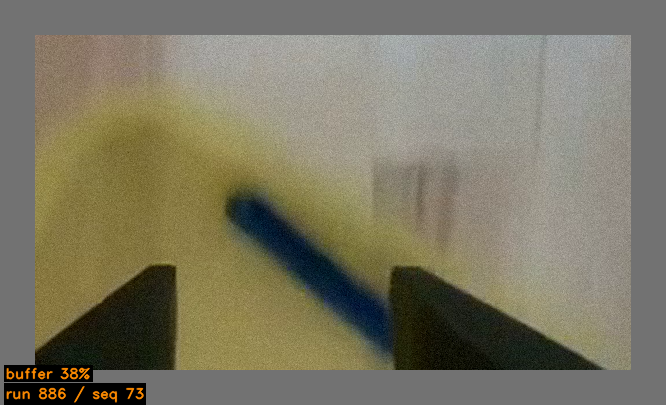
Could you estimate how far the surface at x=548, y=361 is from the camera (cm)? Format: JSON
{"answer_cm": 7.9}
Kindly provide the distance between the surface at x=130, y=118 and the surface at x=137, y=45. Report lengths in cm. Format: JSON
{"answer_cm": 1.7}
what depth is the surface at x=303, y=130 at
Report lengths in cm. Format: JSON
{"answer_cm": 18.3}
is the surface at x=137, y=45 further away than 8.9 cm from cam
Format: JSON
{"answer": true}
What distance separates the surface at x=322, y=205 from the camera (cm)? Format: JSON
{"answer_cm": 18.8}
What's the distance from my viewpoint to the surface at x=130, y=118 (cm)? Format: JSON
{"answer_cm": 17.0}
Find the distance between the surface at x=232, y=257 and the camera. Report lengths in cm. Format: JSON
{"answer_cm": 18.4}
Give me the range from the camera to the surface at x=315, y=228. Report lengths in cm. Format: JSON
{"answer_cm": 18.9}
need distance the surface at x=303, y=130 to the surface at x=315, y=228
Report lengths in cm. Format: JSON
{"answer_cm": 2.5}
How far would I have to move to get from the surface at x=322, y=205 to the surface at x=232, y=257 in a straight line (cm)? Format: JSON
{"answer_cm": 2.6}
